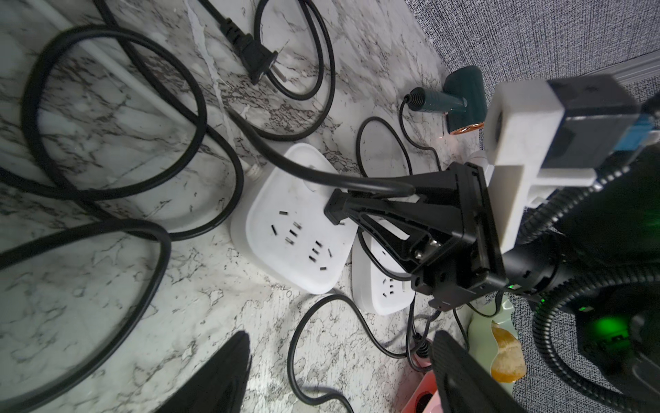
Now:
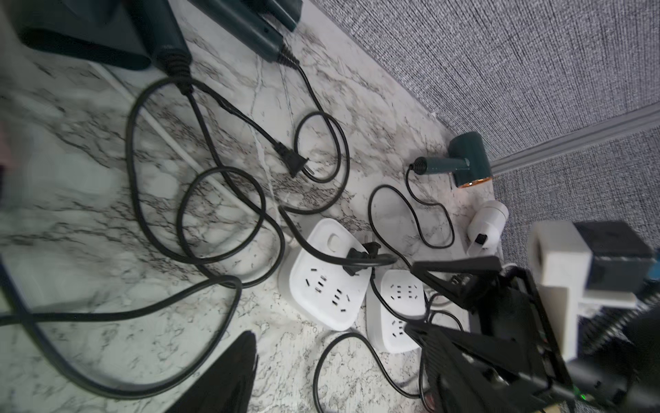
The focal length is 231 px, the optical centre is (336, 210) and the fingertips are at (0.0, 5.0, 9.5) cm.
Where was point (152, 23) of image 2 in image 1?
out of view
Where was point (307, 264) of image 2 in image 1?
[274, 202]
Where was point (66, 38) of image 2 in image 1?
out of view
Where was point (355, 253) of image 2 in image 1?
[340, 194]
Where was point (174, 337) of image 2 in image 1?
[45, 322]
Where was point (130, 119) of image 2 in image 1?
out of view
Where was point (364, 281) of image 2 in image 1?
[350, 232]
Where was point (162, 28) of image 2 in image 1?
out of view
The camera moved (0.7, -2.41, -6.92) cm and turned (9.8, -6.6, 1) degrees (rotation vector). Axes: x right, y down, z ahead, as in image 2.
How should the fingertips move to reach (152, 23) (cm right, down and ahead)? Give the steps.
Match in image 1: out of view, so can't triangulate
Depth ≈ 18.9 cm
Right of the camera ≈ -15.1 cm
Down from the camera ≈ -14.3 cm
From the fingertips = (right, down, depth) - fingertips = (-15.1, -14.3, 18.9) - (0.0, 5.0, 9.5) = (-15.1, -19.3, 9.4) cm
Between the fingers? no
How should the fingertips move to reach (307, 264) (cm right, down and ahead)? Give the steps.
Match in image 1: (274, 202)
Lens distortion: small, but non-square pixels can throw off triangulation
Depth ≈ 22.9 cm
Right of the camera ≈ -2.9 cm
Down from the camera ≈ 5.0 cm
From the fingertips = (right, down, depth) - fingertips = (-2.9, 5.0, 22.9) - (0.0, 5.0, 9.5) = (-2.9, 0.0, 13.4) cm
Between the fingers? no
